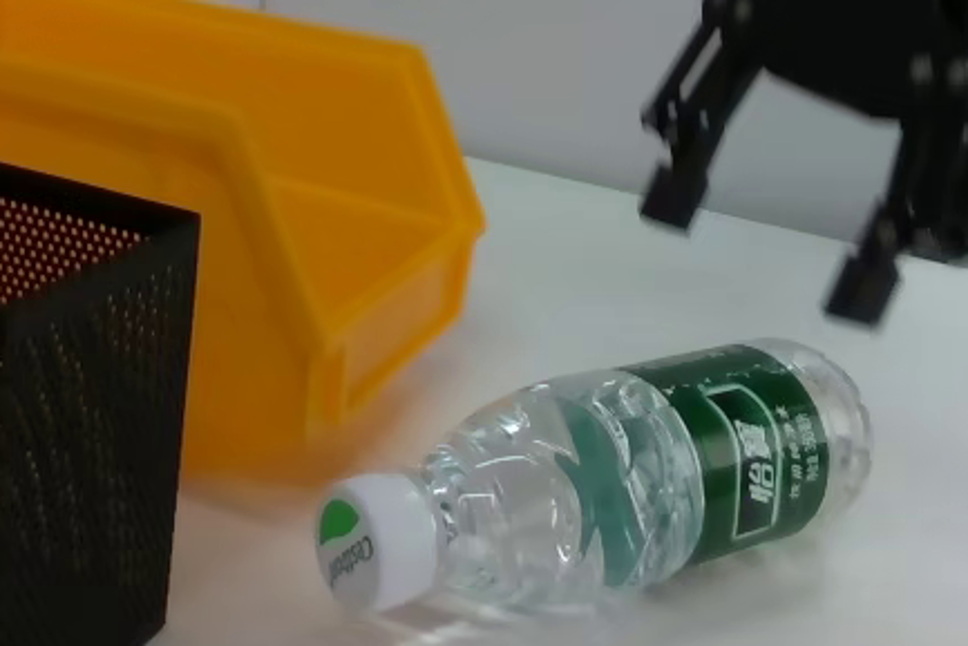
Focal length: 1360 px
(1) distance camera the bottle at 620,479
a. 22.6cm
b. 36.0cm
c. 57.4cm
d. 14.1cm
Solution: b
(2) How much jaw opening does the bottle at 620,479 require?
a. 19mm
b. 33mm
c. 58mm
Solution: c
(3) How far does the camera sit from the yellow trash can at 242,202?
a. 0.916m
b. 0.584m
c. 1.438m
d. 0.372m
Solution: d
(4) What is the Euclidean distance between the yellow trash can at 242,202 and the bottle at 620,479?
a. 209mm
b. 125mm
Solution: b
